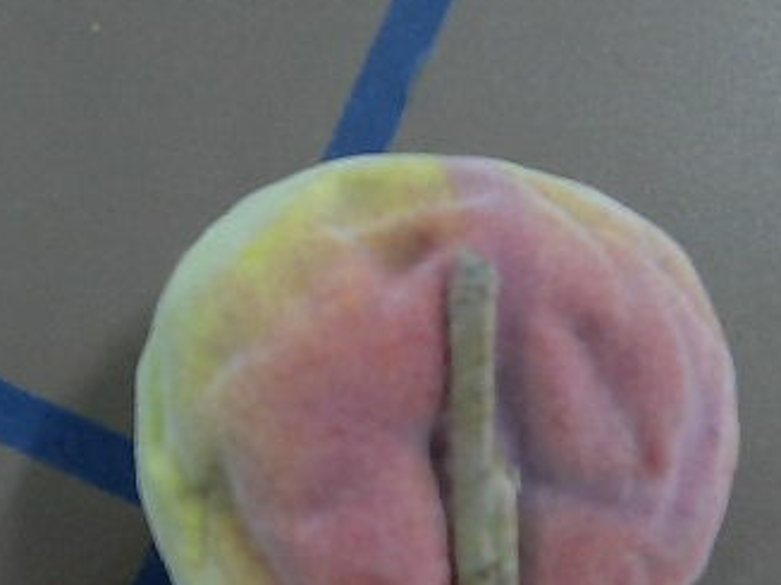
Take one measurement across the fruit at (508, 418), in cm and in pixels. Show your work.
True size ~ 7.6 cm
Opposite edges: (136, 443), (734, 403)
Apparent size = sqrt((734 - 136)**2 + (443 - 403)**2) = 599 px
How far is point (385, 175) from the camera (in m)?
0.136
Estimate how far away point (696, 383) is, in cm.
13.5
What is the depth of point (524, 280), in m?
0.128
